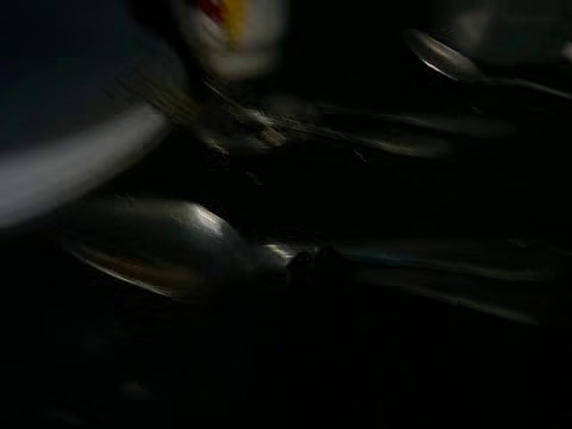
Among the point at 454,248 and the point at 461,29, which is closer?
the point at 454,248

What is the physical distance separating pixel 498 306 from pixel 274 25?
0.745 feet

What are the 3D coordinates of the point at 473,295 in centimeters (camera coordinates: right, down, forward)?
(5.1, 2.4, 10.4)

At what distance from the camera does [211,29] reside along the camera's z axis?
252mm

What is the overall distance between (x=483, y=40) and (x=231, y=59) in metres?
0.180

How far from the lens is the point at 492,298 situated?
10.3cm

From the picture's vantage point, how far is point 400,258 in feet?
0.360

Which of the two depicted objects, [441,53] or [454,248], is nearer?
[454,248]

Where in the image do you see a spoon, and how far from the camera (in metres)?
[170,250], 0.110 metres

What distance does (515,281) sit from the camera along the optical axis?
107 millimetres

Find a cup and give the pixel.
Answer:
(235, 31)

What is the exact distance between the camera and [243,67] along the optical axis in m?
0.244

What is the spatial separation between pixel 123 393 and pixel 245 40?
0.228 m

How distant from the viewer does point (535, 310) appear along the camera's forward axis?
101 millimetres

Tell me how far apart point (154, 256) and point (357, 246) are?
0.062 meters

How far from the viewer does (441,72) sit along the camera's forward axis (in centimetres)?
25.8

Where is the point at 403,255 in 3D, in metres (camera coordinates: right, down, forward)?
(0.034, 0.014, 0.110)

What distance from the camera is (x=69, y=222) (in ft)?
0.360

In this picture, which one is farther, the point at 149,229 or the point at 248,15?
the point at 248,15
